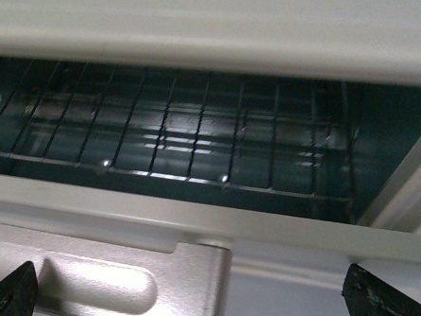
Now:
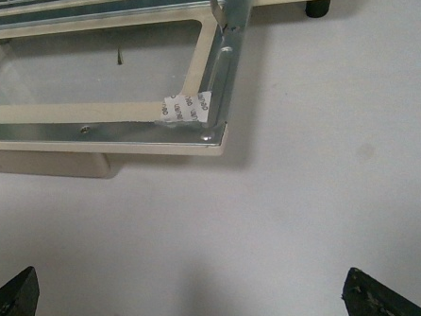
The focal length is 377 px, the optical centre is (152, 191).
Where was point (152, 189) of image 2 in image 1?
out of view
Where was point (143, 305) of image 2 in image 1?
out of view
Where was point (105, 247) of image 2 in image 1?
out of view
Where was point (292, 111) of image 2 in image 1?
out of view
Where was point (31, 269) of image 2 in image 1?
on the gripper
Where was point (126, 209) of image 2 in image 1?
out of view
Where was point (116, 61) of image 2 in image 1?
hidden
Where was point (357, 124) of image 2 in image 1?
out of view
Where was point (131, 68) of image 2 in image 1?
hidden
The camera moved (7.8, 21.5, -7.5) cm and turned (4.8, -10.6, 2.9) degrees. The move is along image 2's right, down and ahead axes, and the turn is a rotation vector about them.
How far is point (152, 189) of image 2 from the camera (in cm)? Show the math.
In image 1: out of view, so can't triangulate
Depth ≈ 24.6 cm
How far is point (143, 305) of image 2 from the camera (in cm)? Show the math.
In image 1: out of view, so can't triangulate
Depth ≈ 20.2 cm
